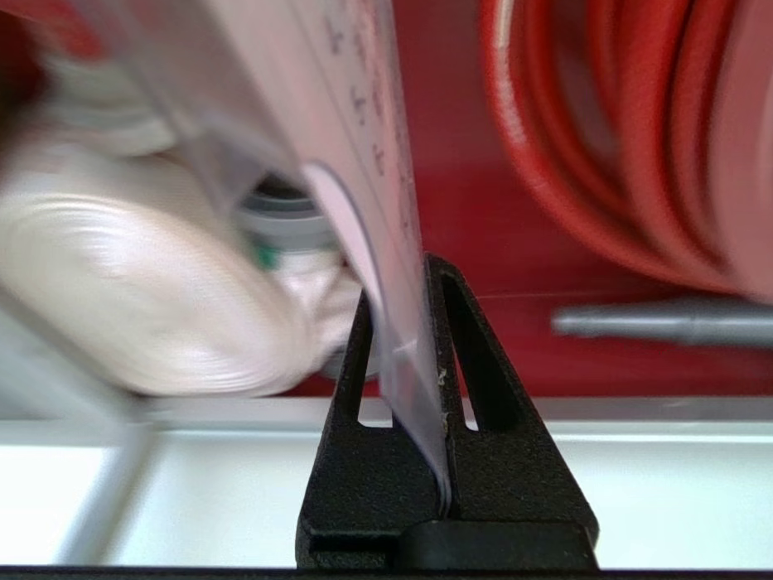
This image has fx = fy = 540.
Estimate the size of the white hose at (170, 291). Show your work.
Actual size ~ 29.6 cm
Edges: (4, 155), (287, 388)
Size in the image = sqrt((287 - 4)**2 + (388 - 155)**2) = 367 px
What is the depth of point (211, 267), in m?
0.371
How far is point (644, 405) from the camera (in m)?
0.465
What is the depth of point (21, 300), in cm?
39.1
